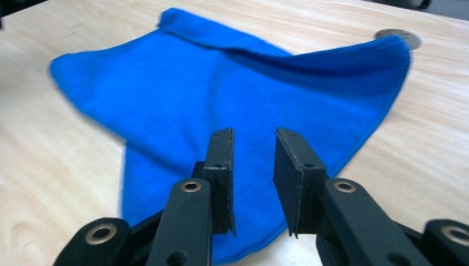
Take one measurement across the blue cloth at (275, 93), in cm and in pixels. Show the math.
Actual span ≈ 23.4 cm
Endpoints: (125, 170), (390, 36)
Span in the image = sqrt((390 - 125)^2 + (170 - 36)^2) = 297 px
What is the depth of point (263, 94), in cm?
23.5
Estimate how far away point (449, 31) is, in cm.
28.7
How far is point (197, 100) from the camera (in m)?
0.234
